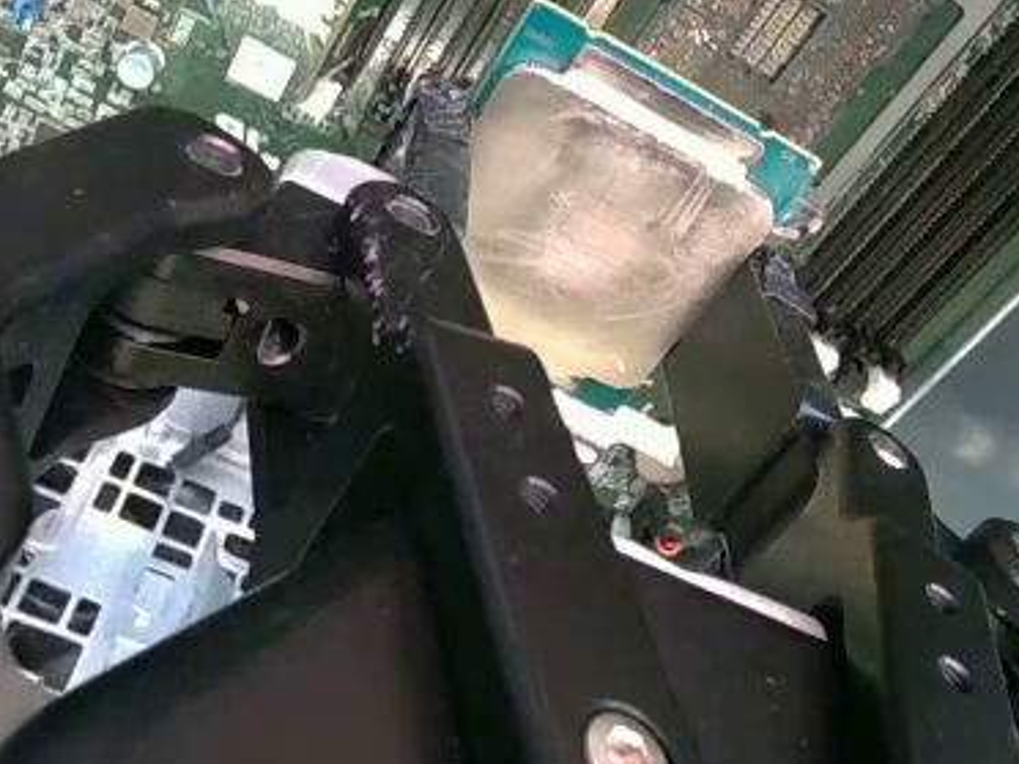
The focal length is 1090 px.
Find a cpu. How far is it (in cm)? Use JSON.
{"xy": [617, 204], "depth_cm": 14.4}
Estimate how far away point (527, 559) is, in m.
0.072
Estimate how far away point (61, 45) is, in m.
0.249
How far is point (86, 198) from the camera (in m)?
0.089
